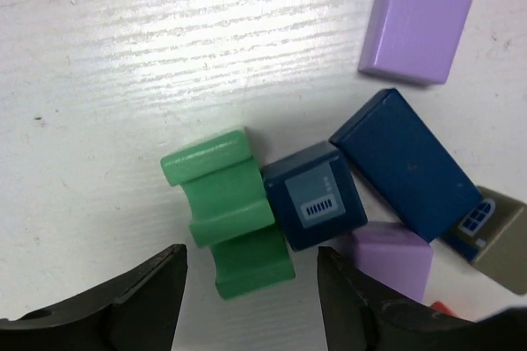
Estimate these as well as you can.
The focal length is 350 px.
- From the camera's viewpoint, should the dark blue cube at (313, 197) be moved left or right to close the sideways gap to the purple block at (413, 37)?
= right
- If the aim is to nudge the purple block at (413, 37) so it ends up nearer the green block at (252, 261), should the gripper contact the purple block at (413, 37) on its left or right side from the camera's perspective?
= right
- In a Cartesian frame with y pointing up over the image, would subtracting the y of the purple block at (413, 37) from the y of the dark blue cube at (313, 197) give a negative or positive number?
= negative
- If the screen darkens row by row starting at the bottom, which of the dark blue cube at (313, 197) or the green block at (252, 261) goes dark first?
= the green block
